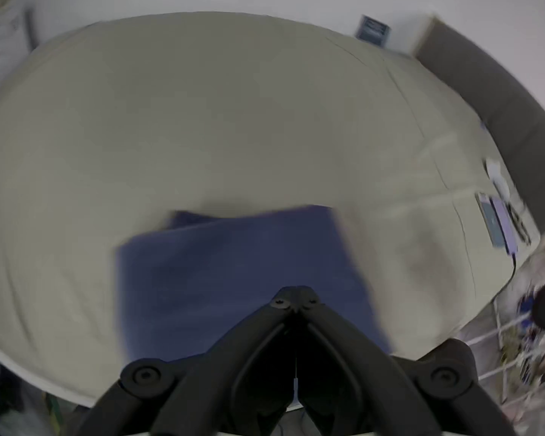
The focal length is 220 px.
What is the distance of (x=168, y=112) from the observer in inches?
10.37

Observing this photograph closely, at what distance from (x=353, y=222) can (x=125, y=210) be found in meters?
0.27

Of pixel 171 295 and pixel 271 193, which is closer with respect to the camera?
pixel 171 295

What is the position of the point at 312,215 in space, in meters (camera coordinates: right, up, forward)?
(0.045, 0.002, 0.243)

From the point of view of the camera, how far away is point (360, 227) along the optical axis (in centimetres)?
25.9

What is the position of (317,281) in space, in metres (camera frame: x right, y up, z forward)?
(0.044, -0.065, 0.210)

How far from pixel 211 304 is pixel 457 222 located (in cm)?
43.4

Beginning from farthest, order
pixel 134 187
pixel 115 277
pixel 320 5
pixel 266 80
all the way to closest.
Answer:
pixel 320 5
pixel 266 80
pixel 134 187
pixel 115 277

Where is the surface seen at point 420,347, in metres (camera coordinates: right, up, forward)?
(0.185, -0.178, 0.205)

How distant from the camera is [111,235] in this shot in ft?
0.60

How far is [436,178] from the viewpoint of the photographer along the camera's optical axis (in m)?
0.35

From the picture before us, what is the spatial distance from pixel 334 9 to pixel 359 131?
0.85m

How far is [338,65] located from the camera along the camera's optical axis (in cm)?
46.4

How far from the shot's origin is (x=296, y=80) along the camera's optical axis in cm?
37.2

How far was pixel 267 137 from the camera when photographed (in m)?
0.28

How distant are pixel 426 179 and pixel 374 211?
181 millimetres

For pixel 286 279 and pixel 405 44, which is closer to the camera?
pixel 286 279

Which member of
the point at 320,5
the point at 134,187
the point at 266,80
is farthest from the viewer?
the point at 320,5

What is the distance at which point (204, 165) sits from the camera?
24.3cm

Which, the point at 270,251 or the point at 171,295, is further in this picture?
the point at 270,251

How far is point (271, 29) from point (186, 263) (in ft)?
2.32

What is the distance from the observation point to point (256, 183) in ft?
0.82

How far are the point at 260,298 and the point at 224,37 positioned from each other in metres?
0.57
